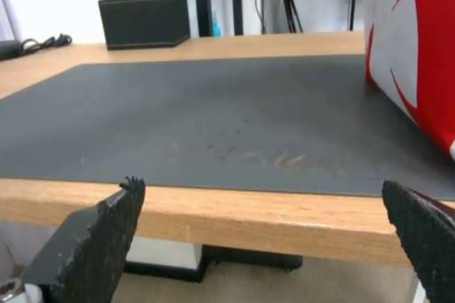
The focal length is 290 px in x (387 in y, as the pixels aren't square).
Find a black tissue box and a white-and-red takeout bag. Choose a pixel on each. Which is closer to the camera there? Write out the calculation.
Black tissue box: pixel (137, 21), depth ≈ 74.4 cm
White-and-red takeout bag: pixel (445, 36), depth ≈ 20.8 cm
Depths: 20.8 < 74.4
Closer to the camera: white-and-red takeout bag
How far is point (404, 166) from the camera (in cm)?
24.6
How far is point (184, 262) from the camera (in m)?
1.285
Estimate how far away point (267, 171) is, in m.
0.260
